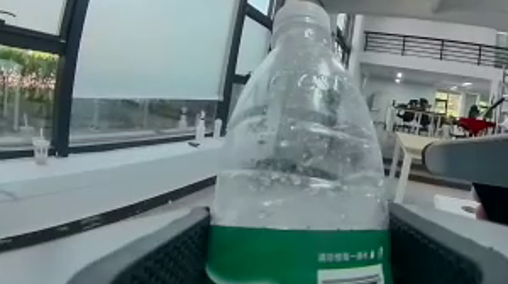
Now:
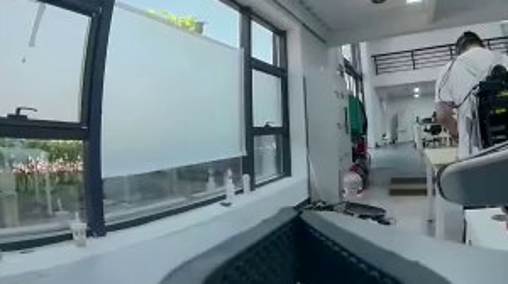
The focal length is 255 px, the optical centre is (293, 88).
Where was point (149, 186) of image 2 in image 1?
[119, 115]
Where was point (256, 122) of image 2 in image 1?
[238, 70]
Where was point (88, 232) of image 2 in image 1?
[51, 151]
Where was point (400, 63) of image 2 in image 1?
[391, 45]
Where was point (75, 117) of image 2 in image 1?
[55, 29]
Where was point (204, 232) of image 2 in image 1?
[167, 169]
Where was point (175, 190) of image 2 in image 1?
[144, 123]
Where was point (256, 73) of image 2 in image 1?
[249, 21]
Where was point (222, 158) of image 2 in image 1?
[198, 98]
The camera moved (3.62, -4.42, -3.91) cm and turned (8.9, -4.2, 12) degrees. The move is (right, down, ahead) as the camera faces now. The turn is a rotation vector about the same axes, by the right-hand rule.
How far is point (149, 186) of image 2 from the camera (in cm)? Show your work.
Match in image 1: (119, 115)
Lens distortion: too large to triangulate
Depth ~ 166.3 cm
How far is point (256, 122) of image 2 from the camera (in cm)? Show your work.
Match in image 1: (238, 70)
Lens distortion: small
Without the rotation = (238, 70) rotated by (-8.9, 4.2, -12) degrees = (259, 119)
Parallax in x = 259 - 256 = 3 px, too small to triangulate
Depth ~ 290.9 cm
